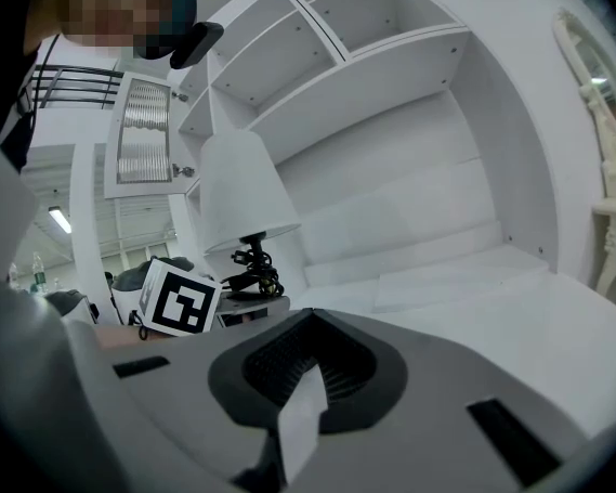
farther from viewpoint pixel (226, 259) vs pixel (330, 218):
pixel (226, 259)
sensor-to-pixel (340, 102) distance:
315 mm
estimated depth of pixel (407, 286):
375 mm
pixel (290, 122) z-depth:
360 mm
